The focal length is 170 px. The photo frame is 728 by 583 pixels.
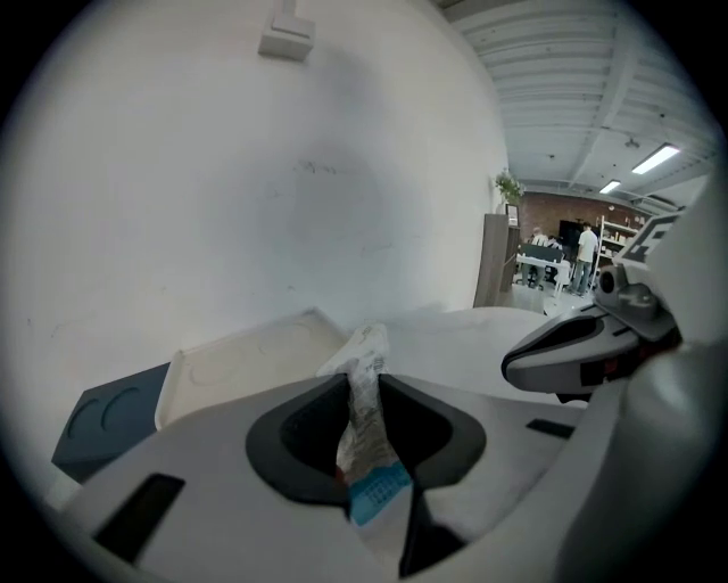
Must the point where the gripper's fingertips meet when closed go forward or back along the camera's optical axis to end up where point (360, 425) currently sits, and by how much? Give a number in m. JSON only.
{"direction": "back", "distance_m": 0.019}

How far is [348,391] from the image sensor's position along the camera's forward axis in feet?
0.310

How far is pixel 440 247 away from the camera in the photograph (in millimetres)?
540

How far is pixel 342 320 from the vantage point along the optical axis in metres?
0.357

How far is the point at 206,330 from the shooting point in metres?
0.200

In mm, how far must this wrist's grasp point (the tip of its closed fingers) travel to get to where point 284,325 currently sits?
205

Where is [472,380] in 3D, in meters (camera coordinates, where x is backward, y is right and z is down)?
(-0.231, 0.175, 0.143)

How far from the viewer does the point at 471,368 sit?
25.4cm

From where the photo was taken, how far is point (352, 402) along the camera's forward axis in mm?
94

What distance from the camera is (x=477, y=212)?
0.699 metres

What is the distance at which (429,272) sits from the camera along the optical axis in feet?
1.728

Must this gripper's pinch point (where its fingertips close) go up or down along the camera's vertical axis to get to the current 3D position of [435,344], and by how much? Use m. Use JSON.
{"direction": "down", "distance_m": 0.053}

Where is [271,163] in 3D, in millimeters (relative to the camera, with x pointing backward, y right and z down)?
(-198, -134, -187)

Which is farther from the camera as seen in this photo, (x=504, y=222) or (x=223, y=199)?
(x=504, y=222)

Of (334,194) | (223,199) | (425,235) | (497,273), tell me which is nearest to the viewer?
(223,199)

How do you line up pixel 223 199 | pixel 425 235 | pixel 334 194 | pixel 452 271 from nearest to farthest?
pixel 223 199, pixel 334 194, pixel 425 235, pixel 452 271

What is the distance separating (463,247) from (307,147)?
685 millimetres

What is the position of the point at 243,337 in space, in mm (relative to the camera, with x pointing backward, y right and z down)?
(-230, -185, 71)

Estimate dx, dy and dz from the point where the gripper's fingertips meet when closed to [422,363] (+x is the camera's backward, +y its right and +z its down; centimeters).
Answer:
(-16.9, 9.5, 7.3)

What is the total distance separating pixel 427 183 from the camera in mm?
417

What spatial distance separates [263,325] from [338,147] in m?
0.331

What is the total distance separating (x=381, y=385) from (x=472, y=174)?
899 mm

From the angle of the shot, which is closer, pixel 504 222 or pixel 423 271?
pixel 423 271

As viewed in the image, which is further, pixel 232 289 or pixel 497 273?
pixel 497 273

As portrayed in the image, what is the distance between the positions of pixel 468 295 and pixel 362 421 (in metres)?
0.962

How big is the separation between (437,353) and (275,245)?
1.103ft

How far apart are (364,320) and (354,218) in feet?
0.740
